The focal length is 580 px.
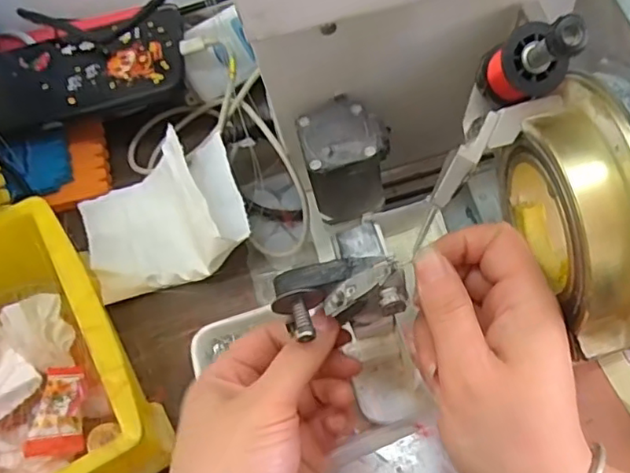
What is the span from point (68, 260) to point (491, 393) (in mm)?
267

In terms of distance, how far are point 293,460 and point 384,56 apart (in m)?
0.228

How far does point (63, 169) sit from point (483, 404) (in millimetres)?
376

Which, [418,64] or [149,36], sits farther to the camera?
[149,36]

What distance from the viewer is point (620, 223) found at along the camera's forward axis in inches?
8.26

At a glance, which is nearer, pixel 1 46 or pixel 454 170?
pixel 454 170

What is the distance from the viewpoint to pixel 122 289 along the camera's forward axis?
0.425 m

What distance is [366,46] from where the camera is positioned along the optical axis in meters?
0.335

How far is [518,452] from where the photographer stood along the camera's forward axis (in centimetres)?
20.8

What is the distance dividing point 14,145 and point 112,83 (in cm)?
9.2

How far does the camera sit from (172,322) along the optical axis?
0.419m

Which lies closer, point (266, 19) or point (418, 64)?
point (266, 19)

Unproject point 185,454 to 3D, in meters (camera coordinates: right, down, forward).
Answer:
(-0.055, 0.093, 0.251)

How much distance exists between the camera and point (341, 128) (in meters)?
0.340

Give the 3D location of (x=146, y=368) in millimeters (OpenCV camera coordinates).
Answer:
(-112, 91, 408)

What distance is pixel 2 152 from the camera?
0.473m

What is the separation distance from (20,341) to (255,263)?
0.152 m

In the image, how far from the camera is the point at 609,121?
206mm

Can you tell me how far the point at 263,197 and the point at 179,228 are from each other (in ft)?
0.214

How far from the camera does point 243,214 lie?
406 mm

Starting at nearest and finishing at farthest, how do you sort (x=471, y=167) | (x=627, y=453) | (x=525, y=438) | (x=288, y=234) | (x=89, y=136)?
(x=525, y=438) < (x=471, y=167) < (x=627, y=453) < (x=288, y=234) < (x=89, y=136)

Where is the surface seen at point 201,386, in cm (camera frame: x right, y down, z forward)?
(-5.2, 7.1, 27.7)

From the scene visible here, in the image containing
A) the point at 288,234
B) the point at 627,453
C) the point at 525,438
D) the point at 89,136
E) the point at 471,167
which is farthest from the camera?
the point at 89,136
